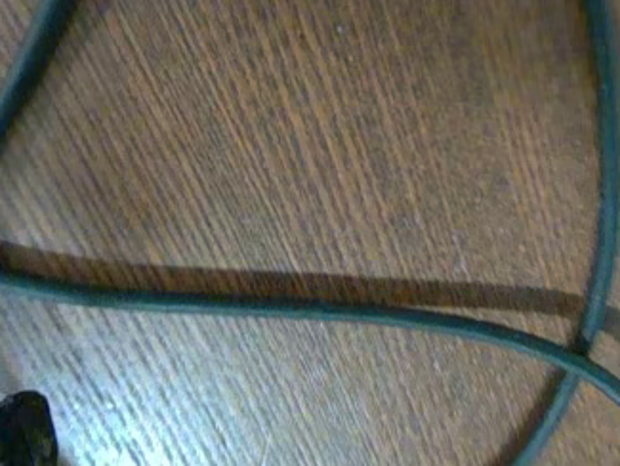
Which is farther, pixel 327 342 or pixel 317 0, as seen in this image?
pixel 327 342

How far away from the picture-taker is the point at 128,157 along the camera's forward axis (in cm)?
11.0

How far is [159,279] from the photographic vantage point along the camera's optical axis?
11.7 centimetres

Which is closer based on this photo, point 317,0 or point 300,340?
point 317,0

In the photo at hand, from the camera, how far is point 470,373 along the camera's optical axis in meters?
0.129

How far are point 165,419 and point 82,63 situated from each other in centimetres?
6.9

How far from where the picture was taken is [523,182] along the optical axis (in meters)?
0.116

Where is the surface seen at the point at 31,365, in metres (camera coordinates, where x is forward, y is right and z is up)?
(0.121, -0.052, -0.025)

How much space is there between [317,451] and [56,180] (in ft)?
0.245

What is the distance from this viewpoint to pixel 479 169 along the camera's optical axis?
115 millimetres

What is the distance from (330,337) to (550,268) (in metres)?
0.046

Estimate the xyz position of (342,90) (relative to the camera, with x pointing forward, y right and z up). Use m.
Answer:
(0.108, 0.006, 0.025)

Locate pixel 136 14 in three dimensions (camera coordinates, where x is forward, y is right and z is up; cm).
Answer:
(10.2, -2.8, 3.6)

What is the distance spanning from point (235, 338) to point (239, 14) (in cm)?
6.0

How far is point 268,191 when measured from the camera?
113mm

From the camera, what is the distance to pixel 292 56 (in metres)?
0.106

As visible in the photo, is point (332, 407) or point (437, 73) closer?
point (437, 73)

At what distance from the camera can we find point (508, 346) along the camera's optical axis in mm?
125

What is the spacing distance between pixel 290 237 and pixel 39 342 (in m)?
0.051

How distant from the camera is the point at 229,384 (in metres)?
0.125

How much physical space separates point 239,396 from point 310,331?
20 millimetres
